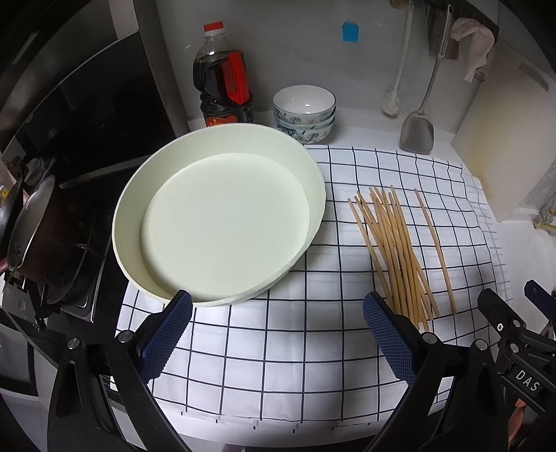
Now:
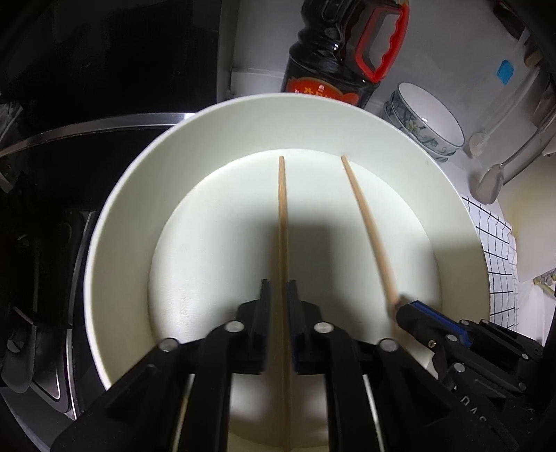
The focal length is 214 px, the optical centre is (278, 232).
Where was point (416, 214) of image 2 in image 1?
[290, 170]
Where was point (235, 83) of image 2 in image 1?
[191, 127]
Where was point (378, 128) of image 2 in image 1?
[246, 129]
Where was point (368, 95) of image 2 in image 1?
[246, 111]
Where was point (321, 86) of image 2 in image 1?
[214, 119]
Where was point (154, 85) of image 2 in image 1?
[145, 141]
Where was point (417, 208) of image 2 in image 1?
[288, 166]
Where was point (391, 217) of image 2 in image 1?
[267, 176]
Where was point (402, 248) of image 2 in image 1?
[271, 191]
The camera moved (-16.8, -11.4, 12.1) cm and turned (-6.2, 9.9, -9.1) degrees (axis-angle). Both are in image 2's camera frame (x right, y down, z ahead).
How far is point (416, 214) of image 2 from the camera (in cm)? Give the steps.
Same point in image 1: (290, 170)
Lens distortion: too large to triangulate
Estimated depth ≈ 19.5 cm
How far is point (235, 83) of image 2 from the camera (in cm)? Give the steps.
Same point in image 1: (191, 127)
Lens distortion: too large to triangulate
Estimated depth ≈ 24.5 cm
